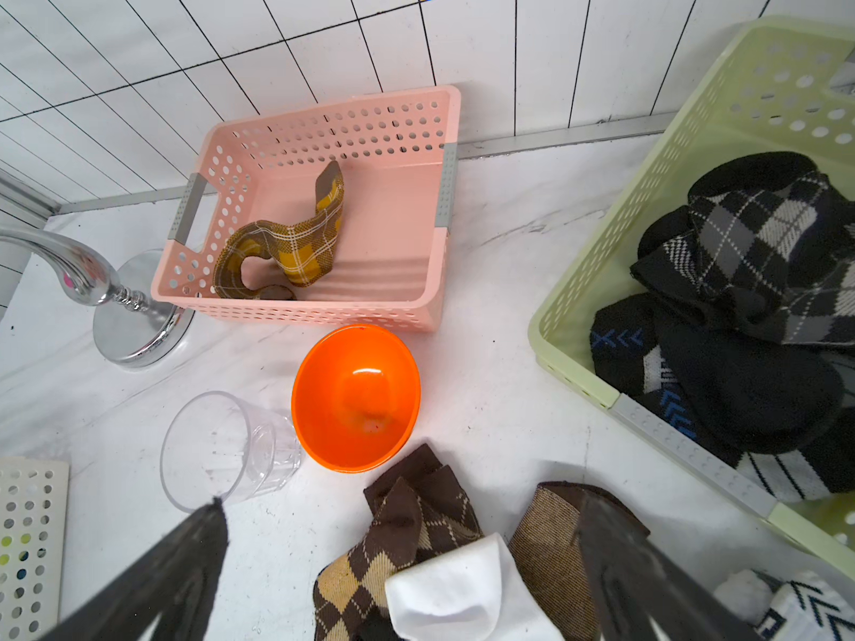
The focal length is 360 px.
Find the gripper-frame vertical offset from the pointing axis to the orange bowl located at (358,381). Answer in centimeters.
down: 10.8 centimeters

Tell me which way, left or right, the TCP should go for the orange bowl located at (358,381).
left

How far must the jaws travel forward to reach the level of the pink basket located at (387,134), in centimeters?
roughly 36.9 centimeters

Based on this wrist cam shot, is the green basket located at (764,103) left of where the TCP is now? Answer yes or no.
no

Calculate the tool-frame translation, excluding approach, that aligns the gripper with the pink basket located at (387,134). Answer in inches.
left: 0.7 inches and up: 3.2 inches

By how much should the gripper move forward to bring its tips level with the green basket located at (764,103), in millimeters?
roughly 274 millimeters

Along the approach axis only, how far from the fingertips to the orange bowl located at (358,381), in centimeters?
roughly 21.1 centimeters

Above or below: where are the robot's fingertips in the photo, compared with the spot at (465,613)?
above

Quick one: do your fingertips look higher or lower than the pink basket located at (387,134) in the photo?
lower

